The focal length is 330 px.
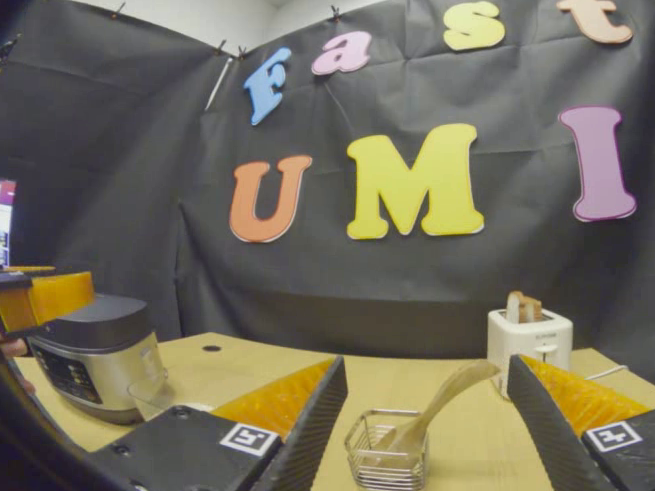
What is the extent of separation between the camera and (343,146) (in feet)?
3.069

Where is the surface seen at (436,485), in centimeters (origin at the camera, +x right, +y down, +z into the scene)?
(9.1, 30.4, 25.5)

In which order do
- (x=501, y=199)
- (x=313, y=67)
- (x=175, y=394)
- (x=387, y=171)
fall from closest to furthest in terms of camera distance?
(x=175, y=394) → (x=501, y=199) → (x=387, y=171) → (x=313, y=67)

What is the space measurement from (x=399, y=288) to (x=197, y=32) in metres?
1.933

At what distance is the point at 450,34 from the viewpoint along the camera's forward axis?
0.776 meters

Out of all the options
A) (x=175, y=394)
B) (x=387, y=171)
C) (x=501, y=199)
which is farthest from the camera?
(x=387, y=171)

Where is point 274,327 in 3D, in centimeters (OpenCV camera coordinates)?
(-17.4, 28.0, 98.3)

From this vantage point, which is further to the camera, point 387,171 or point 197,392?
point 387,171

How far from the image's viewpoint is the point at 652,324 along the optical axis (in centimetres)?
43.7

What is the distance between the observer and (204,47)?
1279mm

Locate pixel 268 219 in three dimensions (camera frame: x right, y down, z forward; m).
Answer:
(-0.193, -0.094, 1.049)

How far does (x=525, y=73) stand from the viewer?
0.630 metres

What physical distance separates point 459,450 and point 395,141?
2.635ft

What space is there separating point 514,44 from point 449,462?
3.573 feet

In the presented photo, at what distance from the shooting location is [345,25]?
106.4 cm

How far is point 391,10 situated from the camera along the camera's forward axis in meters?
0.920

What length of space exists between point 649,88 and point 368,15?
3.375 feet

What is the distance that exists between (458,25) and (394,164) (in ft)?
1.933

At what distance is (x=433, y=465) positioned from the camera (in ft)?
0.984

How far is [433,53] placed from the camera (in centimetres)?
80.5

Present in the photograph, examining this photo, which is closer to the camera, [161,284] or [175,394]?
[175,394]

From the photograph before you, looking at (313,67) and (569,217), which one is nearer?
(569,217)

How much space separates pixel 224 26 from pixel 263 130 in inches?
47.03
